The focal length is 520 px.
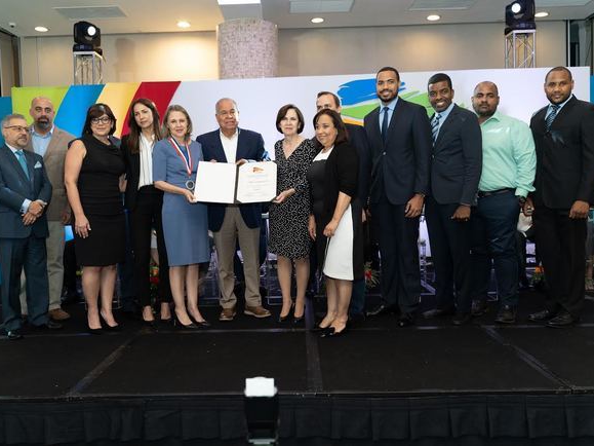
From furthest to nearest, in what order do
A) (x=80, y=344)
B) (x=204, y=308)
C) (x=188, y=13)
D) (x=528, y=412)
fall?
(x=188, y=13) > (x=204, y=308) > (x=80, y=344) > (x=528, y=412)

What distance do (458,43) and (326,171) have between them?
7.54 meters

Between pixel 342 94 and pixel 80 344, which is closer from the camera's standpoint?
pixel 80 344

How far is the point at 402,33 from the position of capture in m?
9.69

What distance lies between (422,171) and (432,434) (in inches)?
69.8

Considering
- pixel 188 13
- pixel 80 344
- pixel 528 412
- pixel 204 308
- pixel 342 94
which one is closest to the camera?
pixel 528 412

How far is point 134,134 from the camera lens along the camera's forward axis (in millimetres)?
3643

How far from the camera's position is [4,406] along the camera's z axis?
8.10 feet

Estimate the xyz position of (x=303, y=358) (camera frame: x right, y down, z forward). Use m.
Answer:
(0.04, 0.78, 3.02)

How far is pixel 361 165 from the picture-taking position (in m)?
3.65

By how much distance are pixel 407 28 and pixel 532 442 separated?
8624 millimetres

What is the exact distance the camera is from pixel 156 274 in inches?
188

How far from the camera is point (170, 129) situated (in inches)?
141

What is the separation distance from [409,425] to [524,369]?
79cm

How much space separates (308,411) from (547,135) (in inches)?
99.1

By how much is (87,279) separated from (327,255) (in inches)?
65.5

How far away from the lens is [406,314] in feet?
12.2

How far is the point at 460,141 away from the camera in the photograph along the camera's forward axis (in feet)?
11.7

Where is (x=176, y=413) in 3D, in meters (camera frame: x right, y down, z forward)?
(-0.56, 0.88, 2.44)

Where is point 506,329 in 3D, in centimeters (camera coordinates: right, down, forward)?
(143, 73, 359)

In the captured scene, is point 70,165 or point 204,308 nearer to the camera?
point 70,165

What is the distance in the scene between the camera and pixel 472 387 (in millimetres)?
2504

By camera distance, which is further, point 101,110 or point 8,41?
point 8,41
